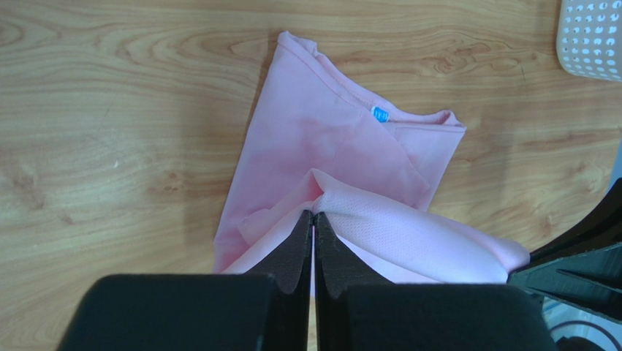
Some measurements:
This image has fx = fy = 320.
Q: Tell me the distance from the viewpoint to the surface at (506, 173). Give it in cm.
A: The surface at (506, 173) sits about 41.9cm away.
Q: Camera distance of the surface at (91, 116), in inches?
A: 8.7in.
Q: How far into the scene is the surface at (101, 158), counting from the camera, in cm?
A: It's roughly 23.1cm from the lens.
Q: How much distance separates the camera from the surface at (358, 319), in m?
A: The surface at (358, 319) sits about 0.031m away.
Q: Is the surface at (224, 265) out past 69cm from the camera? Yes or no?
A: No.
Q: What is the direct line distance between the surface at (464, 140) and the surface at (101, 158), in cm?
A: 36.6cm or so.
